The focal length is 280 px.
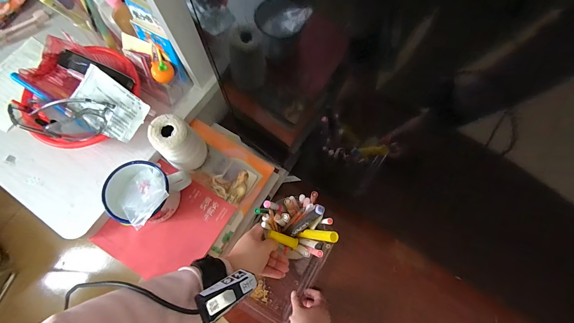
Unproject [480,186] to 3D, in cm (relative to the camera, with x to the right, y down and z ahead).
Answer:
(40.5, 5.2, 57.9)

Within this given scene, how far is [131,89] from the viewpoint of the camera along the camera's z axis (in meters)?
0.418

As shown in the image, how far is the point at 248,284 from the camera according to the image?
0.335m

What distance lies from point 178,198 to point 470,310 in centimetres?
61.7

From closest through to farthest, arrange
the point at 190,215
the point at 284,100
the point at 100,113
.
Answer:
the point at 100,113, the point at 190,215, the point at 284,100

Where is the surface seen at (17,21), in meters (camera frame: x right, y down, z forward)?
(-0.501, -0.261, 0.515)

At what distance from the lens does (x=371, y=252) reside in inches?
23.21

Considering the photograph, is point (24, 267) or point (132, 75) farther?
point (24, 267)

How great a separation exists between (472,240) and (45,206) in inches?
30.83

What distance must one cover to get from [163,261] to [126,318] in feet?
0.590

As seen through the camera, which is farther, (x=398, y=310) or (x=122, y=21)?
(x=398, y=310)

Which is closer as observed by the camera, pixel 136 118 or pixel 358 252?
pixel 136 118

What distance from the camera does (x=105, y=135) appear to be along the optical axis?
0.403 m

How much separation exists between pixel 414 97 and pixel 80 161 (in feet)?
2.673

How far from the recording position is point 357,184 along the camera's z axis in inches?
24.68

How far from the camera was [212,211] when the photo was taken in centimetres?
45.7

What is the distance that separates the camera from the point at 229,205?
461 mm

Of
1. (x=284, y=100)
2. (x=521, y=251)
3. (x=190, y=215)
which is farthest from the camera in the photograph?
(x=521, y=251)

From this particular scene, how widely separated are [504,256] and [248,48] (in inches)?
25.51

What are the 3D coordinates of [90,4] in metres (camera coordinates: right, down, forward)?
(-0.287, -0.230, 0.405)

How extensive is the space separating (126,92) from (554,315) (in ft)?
2.884

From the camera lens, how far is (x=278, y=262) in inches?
18.24

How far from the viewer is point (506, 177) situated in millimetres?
567
